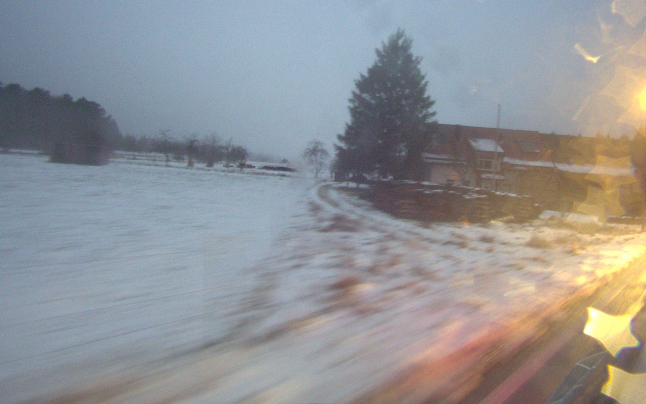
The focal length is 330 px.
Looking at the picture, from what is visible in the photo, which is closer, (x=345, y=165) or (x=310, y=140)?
(x=345, y=165)

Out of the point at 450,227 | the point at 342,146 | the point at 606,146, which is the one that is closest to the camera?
the point at 450,227

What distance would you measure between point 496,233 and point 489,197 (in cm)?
654

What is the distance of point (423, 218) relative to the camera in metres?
17.2

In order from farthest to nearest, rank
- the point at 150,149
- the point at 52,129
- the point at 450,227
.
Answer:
the point at 52,129, the point at 150,149, the point at 450,227

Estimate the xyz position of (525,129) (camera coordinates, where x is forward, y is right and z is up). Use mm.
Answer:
(40786, 25268, 8030)

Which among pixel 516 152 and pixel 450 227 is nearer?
pixel 450 227

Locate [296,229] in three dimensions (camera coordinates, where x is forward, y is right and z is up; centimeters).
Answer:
(1117, -75, -100)

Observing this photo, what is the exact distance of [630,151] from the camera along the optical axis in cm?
3931

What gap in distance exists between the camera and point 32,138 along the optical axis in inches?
2681

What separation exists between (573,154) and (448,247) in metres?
38.5

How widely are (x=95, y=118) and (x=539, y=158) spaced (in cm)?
7095

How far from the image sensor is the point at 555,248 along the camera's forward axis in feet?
34.3

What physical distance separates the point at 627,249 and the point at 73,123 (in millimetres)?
74100

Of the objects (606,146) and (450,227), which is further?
(606,146)

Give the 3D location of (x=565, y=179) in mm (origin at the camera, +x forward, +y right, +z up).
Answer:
(36820, 27245, 1994)

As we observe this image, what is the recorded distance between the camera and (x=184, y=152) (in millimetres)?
71333

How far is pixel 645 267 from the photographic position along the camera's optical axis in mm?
7510

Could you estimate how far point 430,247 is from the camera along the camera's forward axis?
33.1ft

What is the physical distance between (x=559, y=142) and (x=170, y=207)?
144 ft

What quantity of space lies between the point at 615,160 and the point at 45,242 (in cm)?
5068

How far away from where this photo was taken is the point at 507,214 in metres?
20.7

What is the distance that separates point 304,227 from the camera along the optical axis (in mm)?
11149
